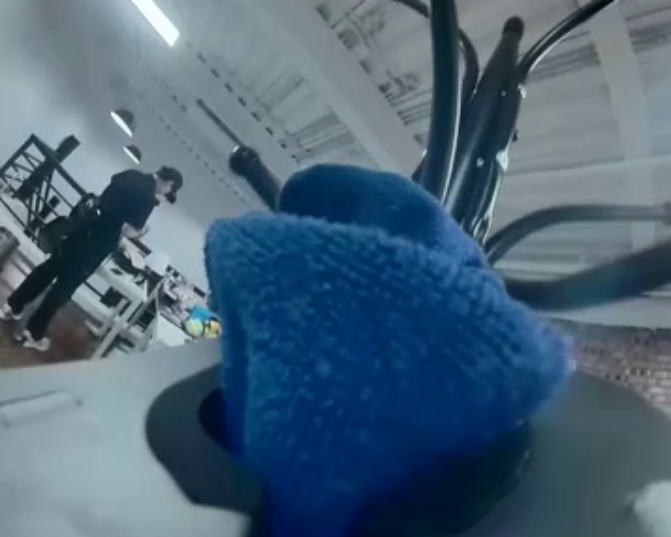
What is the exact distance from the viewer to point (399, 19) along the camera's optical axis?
1.24 m

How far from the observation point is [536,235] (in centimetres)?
231.3

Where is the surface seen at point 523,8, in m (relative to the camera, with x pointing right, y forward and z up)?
(0.951, 0.836, 1.210)

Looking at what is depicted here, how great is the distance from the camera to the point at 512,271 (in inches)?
91.19

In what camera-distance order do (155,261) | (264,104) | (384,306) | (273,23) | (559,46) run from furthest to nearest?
(264,104) > (155,261) > (273,23) > (559,46) > (384,306)

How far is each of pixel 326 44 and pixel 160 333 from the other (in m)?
2.21

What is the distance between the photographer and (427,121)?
1855 mm

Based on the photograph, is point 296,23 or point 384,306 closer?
point 384,306

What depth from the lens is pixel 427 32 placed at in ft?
4.04

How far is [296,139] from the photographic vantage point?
3.08 m

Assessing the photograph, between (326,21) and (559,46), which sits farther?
(326,21)

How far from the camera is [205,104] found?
2986 millimetres

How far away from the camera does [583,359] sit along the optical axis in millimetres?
1904

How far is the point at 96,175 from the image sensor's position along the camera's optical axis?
4.23 meters

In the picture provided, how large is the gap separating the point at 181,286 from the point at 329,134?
219.3 cm

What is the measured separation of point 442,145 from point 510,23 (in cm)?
30.6

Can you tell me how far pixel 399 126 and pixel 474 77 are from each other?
2.04 metres

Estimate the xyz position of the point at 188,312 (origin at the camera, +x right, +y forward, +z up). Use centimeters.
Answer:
(-131.5, 251.7, -44.8)

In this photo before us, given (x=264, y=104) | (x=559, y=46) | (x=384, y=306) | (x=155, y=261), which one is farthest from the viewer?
(x=264, y=104)

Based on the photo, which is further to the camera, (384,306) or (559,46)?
(559,46)

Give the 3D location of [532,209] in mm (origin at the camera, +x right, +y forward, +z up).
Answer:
(1660, 2061, 411)

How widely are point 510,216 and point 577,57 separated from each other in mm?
1560

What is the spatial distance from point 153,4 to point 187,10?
0.89 metres
